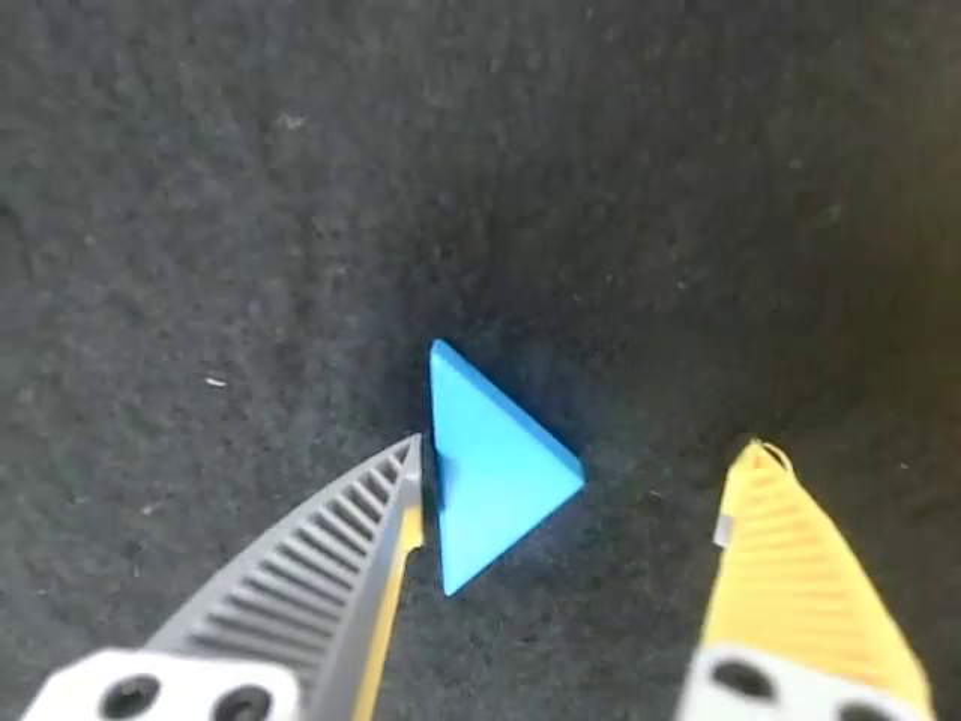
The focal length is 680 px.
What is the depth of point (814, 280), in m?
0.11
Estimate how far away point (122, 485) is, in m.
0.12
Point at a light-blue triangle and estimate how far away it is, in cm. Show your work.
Location: (490, 473)
Opposite edges: (439, 468), (577, 459)
Size in the image = sqrt((577 - 439)^2 + (468 - 459)^2) = 138 px
Real size ≈ 2.3 cm
Distance from the camera = focal length * real size / size in the image = 680 * 2.3 / 138 = 11.3 cm
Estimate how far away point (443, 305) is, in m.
0.11
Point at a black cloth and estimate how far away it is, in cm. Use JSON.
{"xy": [225, 181], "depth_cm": 10.0}
